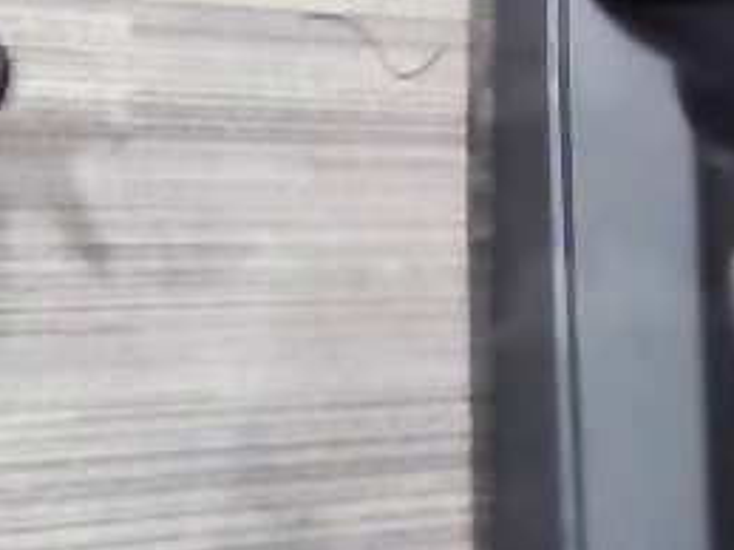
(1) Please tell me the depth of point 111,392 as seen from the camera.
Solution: Approx. 60 cm.
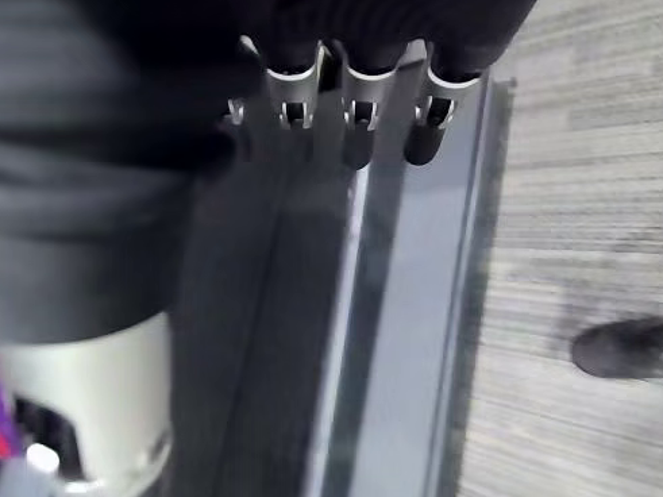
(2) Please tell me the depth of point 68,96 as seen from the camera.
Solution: Approx. 7 cm.
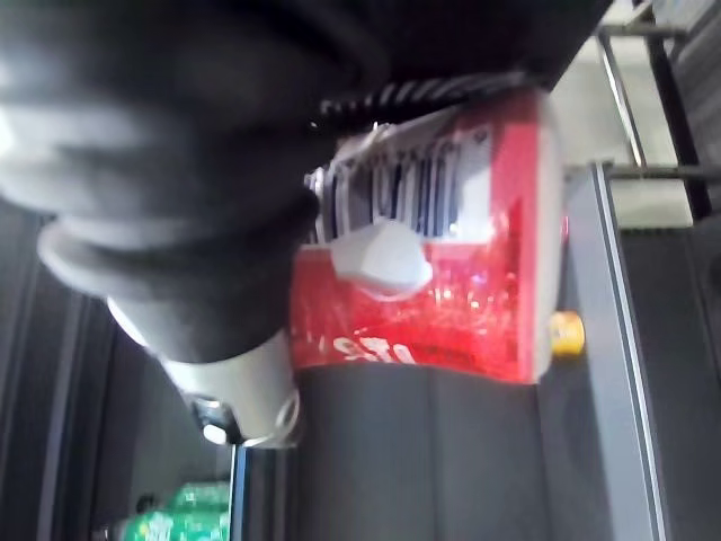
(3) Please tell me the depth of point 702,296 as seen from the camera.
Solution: Approx. 62 cm.
